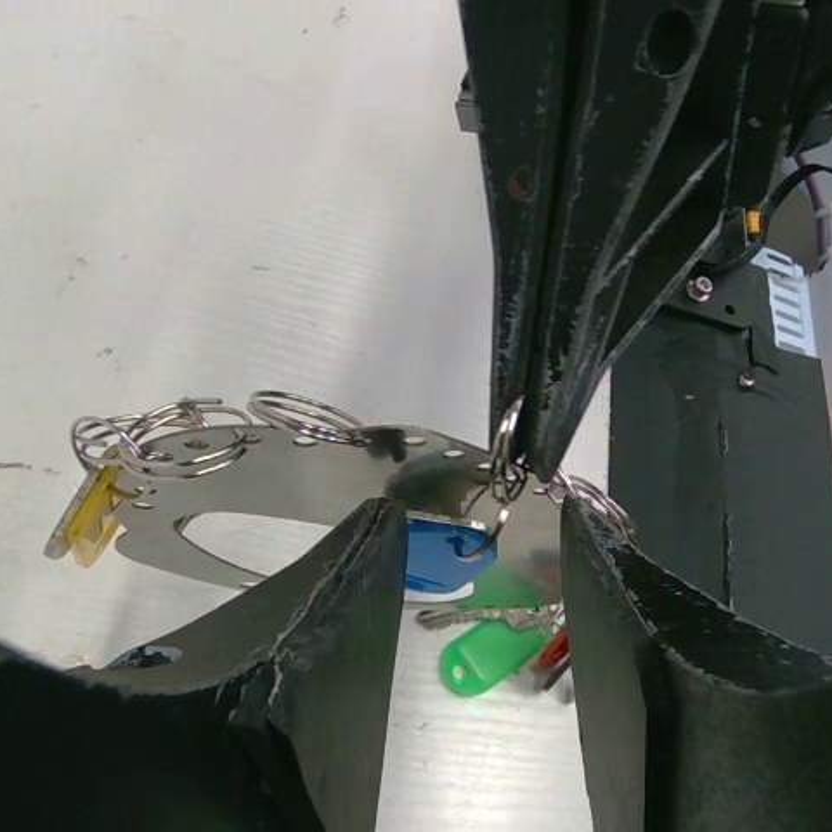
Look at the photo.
Which is closer to the manipulator's fingertips, the green tag seen at (496,649) or the blue tag seen at (444,541)? Return JSON. Answer: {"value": "blue tag"}
